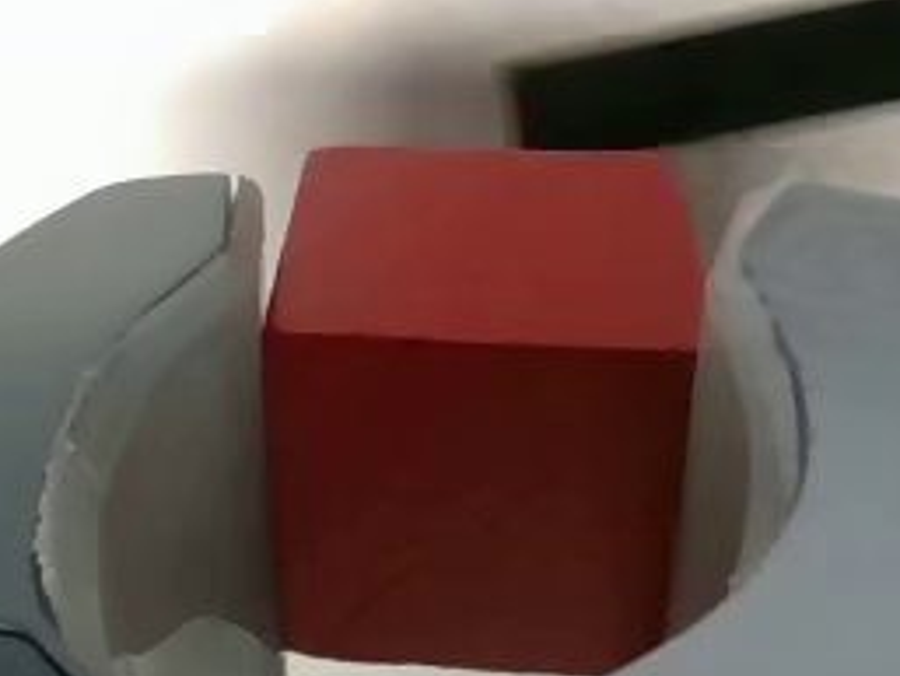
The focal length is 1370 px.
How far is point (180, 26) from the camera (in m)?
0.195
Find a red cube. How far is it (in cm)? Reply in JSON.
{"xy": [513, 404], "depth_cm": 11.3}
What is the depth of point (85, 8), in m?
0.194
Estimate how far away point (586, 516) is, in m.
0.116
